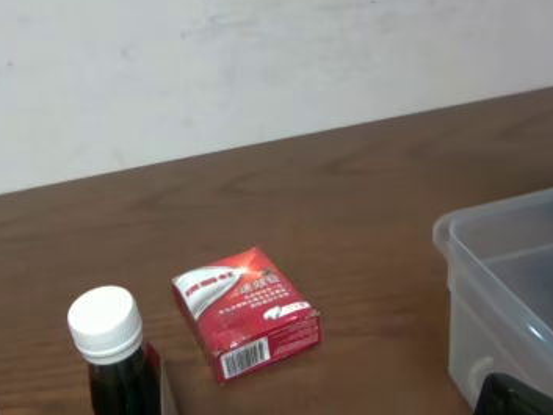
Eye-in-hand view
How far off is the bottle at x=135, y=411 from the fingertips in each gripper direction? 0.04 m left, 0.11 m down, 0.10 m forward
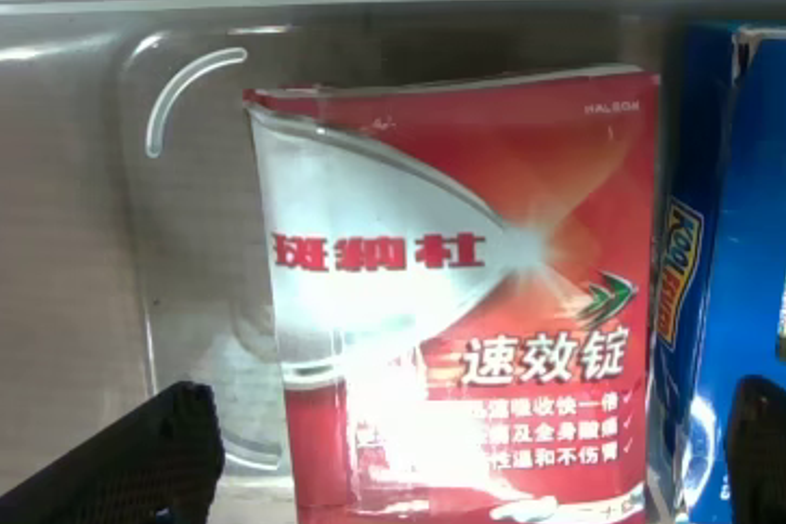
How far off is the container at x=14, y=46 from the fingertips in each gripper direction? 0.09 m left, 0.03 m up, 0.07 m forward
